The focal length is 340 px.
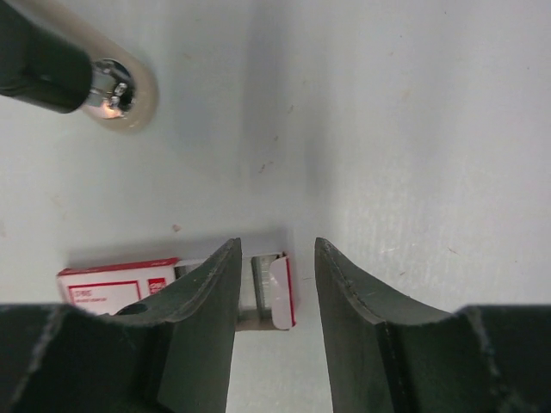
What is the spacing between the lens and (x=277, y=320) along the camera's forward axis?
0.595 feet

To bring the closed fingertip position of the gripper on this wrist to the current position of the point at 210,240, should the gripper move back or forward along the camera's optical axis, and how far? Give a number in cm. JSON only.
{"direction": "forward", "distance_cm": 3.0}

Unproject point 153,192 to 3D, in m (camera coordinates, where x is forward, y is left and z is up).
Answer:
(0.179, 0.067, 0.009)

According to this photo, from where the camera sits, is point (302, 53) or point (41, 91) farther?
point (302, 53)

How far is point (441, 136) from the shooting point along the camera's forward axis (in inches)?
6.24

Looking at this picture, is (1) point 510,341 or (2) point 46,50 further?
(2) point 46,50

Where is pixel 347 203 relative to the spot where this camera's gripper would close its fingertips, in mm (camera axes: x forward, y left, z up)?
(19, -35, 19)

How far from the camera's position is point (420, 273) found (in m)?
0.17

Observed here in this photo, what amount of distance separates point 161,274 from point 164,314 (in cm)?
11.9

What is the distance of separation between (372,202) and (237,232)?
71 millimetres

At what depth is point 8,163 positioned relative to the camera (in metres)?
0.19

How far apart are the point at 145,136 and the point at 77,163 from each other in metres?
0.04

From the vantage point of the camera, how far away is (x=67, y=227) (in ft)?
0.62

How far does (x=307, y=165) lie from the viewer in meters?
0.17

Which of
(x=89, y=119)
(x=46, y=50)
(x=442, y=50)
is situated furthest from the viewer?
(x=89, y=119)

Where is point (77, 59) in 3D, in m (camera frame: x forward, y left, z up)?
(0.120, 0.073, 0.054)

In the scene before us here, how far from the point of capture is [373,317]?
6.4 centimetres

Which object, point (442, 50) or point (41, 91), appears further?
point (442, 50)

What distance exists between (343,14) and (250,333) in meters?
0.17

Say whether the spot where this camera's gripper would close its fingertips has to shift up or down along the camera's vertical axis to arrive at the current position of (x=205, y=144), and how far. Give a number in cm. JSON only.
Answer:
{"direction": "up", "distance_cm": 5.0}

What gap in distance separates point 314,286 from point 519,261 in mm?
101

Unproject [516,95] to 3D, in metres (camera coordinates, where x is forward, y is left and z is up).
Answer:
(0.152, -0.108, 0.051)

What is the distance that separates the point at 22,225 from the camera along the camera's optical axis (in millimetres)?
191

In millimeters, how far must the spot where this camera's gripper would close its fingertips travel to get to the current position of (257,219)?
29

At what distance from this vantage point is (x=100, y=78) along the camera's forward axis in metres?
0.14

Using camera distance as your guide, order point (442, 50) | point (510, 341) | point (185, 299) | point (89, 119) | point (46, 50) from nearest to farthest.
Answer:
point (510, 341) → point (185, 299) → point (46, 50) → point (442, 50) → point (89, 119)

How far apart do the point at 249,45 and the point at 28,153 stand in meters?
0.14
